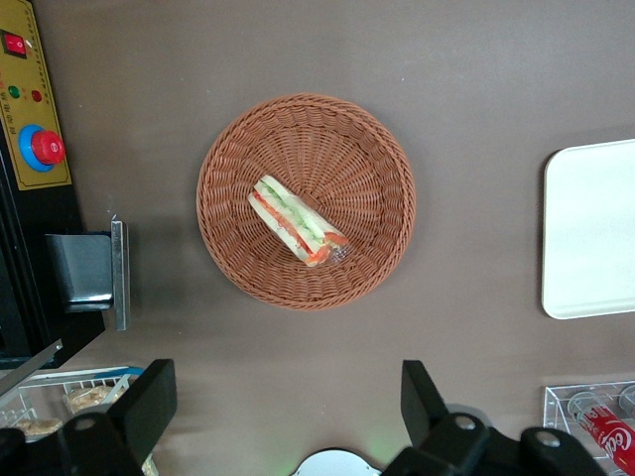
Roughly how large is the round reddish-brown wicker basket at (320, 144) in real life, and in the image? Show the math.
Physical size ≈ 29.2 cm
Opposite edges: (196, 202), (415, 202)
Size in the image = 415 − 196 = 219 px
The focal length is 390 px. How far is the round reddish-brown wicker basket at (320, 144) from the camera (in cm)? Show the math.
Distance from the camera = focal length × physical size / size in the image = 390 × 29.2 / 219 = 52.0 cm
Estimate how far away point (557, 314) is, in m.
0.600
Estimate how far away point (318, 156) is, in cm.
53.5
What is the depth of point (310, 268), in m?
0.582
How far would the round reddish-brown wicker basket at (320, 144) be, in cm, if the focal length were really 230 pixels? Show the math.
Distance from the camera = focal length × physical size / size in the image = 230 × 29.2 / 219 = 30.7 cm
